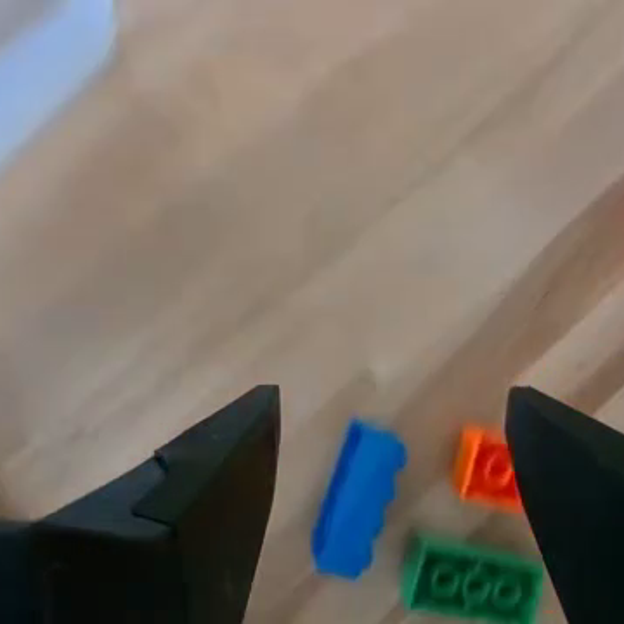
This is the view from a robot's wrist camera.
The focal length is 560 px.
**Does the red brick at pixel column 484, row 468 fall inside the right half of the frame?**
yes

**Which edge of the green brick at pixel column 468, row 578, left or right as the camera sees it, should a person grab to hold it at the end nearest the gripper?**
left

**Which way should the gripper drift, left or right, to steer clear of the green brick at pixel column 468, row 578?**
left

